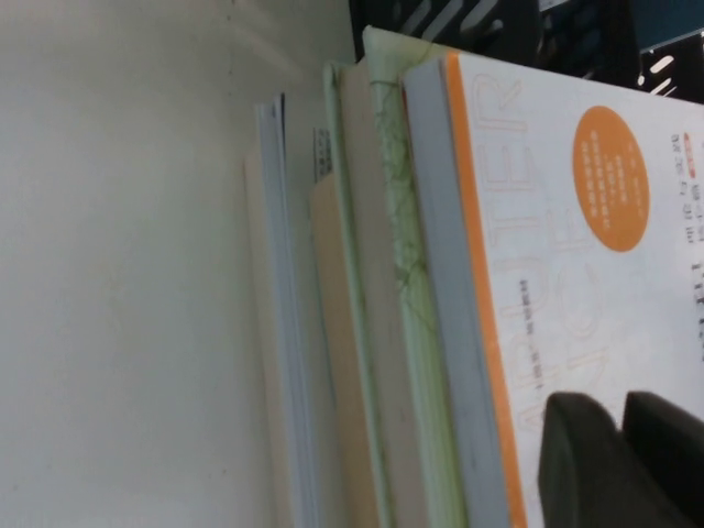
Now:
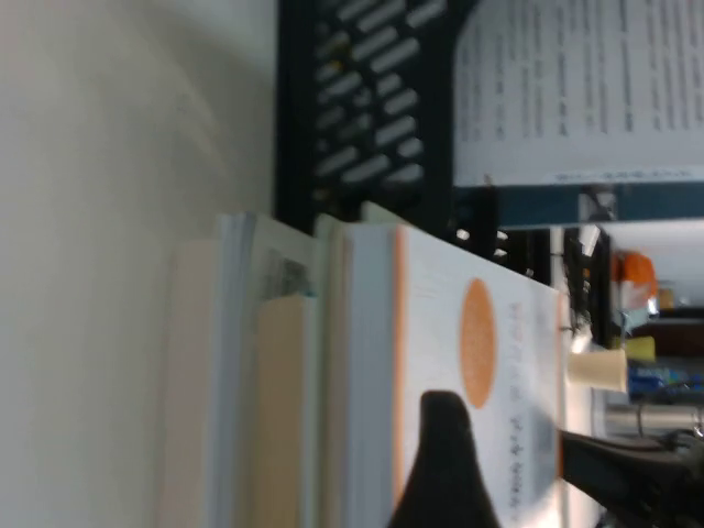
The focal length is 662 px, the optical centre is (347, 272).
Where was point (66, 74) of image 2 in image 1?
[110, 23]
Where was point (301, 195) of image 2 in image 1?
hidden
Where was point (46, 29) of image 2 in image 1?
out of view
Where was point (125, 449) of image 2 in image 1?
[237, 362]
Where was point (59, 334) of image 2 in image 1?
[147, 263]
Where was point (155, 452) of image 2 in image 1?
[270, 363]
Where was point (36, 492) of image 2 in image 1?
[149, 405]
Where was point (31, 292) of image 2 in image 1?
[111, 228]
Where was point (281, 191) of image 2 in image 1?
hidden
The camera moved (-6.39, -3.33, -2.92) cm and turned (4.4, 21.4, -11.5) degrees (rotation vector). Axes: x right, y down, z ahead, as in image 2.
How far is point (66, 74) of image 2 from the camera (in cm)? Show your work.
In image 1: (110, 23)
Lens distortion: small
Without the rotation = (110, 23) rotated by (-4.4, -21.4, 11.5) degrees = (-146, -46)
Disparity in x = -146 - 66 = -212 px
Pixels from centre = -146 - 347 = -493 px
Depth = (focal length * move right - pixels from centre * move ahead) / disparity = (662 * (-6.39) - (-493) * (-2.92)) / (-212) = (-4230.18 - 1439.56) / (-212) = -5669.74 / (-212) = 26.7 cm
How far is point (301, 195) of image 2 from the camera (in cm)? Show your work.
In image 1: hidden, so can't triangulate
Depth by eye ≈ 36.0 cm
